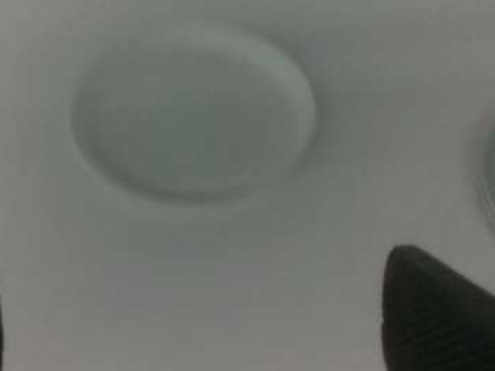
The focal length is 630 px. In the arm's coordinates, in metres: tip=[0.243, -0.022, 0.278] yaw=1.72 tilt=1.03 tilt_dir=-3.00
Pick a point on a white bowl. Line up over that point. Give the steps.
White bowl: at (195, 109)
Spot straight below the gripper: below the image
Offset right in the image ≈ 0.013 m
Offset up in the image ≈ 0.264 m
Image right, in the arm's axes = (cos(yaw), sin(yaw)) = (cos(1.72), sin(1.72)) = (-0.149, 0.989)
Image up, in the arm's axes = (-sin(yaw), cos(yaw)) = (-0.989, -0.149)
Move = offset right × image right + offset up × image up = 0.013 × (-0.149, 0.989) + 0.264 × (-0.989, -0.149) = (-0.263, -0.026) m
Target = tip + move = (0.243, -0.022) + (-0.263, -0.026) = (-0.020, -0.048) m
Length of the move = √((-0.263)² + (-0.026)²) = 0.264 m
Lined up before the move (within 0.02 m)? 0.264 ≥ 0.02, so no
